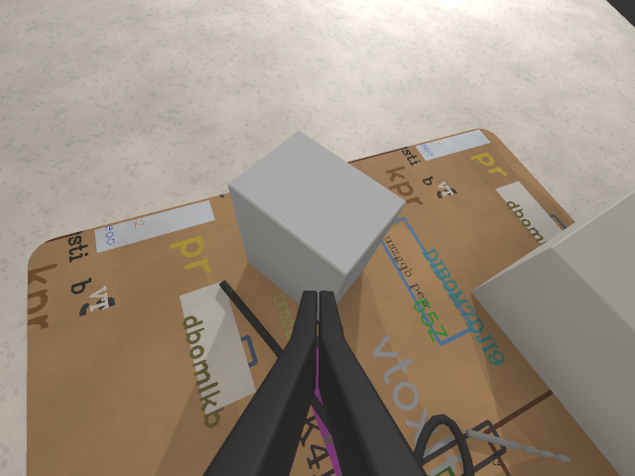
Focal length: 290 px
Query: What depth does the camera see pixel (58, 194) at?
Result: About 9.1 in
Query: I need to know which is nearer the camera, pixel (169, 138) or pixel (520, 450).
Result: Pixel (520, 450)
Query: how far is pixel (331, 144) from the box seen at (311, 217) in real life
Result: About 6.8 in
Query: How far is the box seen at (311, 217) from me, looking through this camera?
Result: About 5.3 in
